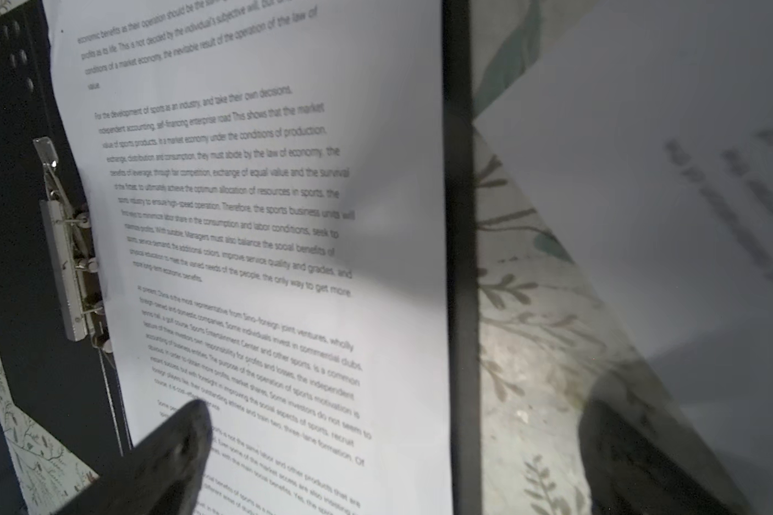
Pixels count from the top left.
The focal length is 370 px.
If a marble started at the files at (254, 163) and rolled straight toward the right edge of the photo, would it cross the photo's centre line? Yes.
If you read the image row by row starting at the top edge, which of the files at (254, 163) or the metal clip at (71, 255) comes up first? The files.
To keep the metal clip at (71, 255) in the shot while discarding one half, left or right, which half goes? Right.
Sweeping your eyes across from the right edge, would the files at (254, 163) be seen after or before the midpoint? After.
